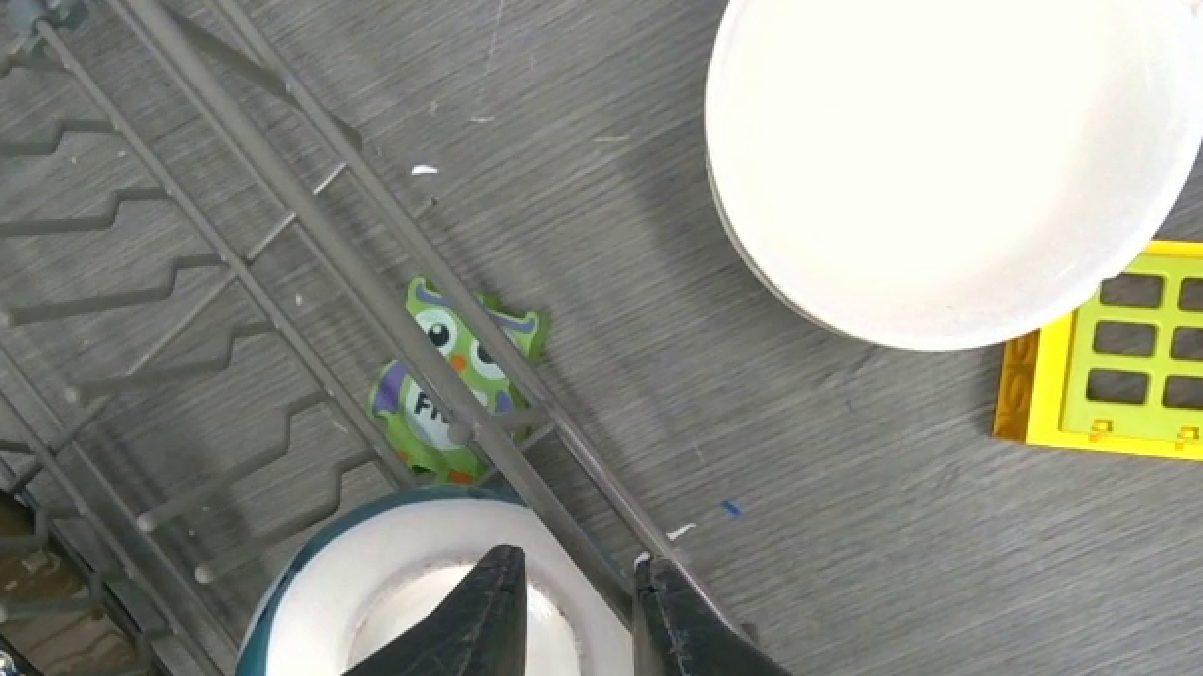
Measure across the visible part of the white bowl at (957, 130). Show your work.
Real size ~ 11.1 cm
Opposite edges: (710, 165), (1192, 165)
Size in pixels = 1192 - 710 = 482 px
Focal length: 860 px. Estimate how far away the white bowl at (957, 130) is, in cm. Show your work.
Depth = focal length * real size / size in pixels = 860 * 11.1 / 482 = 19.8 cm
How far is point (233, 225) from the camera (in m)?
0.32
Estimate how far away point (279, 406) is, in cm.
32.8
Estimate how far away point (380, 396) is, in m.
0.30
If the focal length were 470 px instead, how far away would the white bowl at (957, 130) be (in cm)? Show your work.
Depth = focal length * real size / size in pixels = 470 * 11.1 / 482 = 10.8 cm
